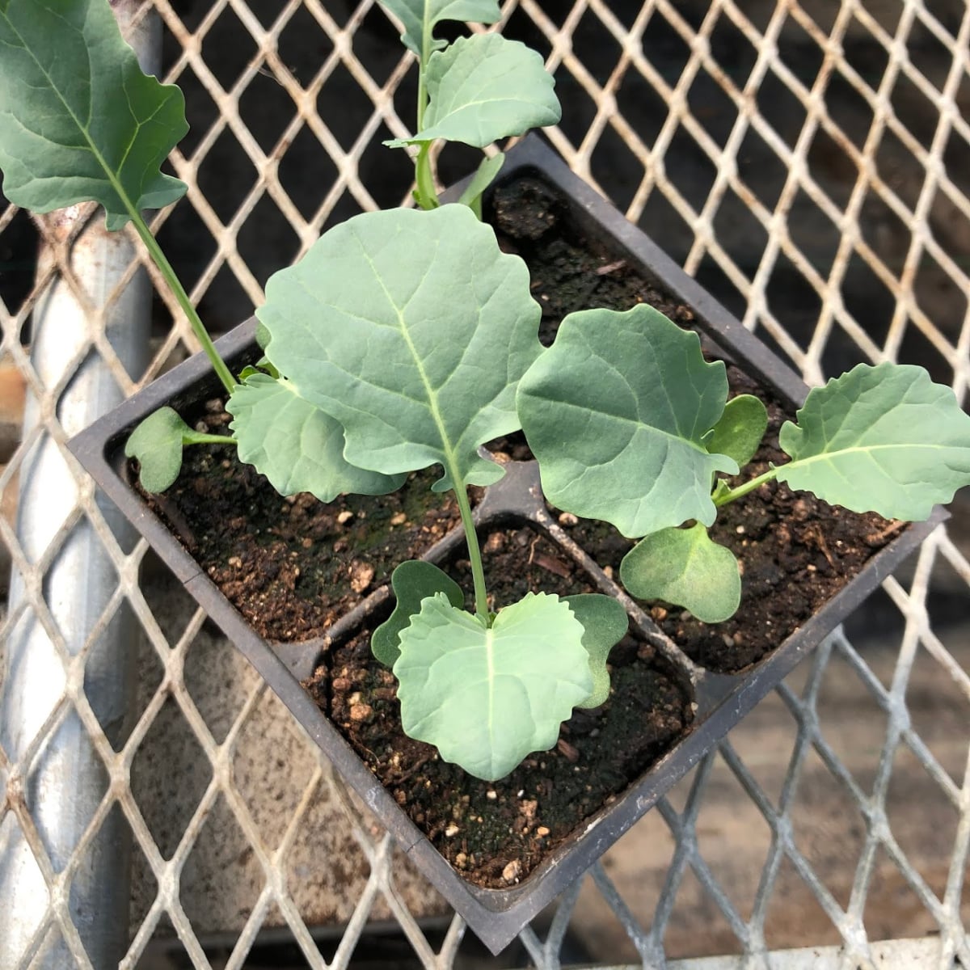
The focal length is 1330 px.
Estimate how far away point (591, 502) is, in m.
0.223
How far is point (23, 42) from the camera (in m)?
0.234
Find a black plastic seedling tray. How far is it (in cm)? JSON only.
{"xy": [503, 510], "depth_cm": 28.1}
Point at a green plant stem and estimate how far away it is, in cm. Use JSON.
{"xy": [183, 301], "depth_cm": 26.8}
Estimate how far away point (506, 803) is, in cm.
26.8
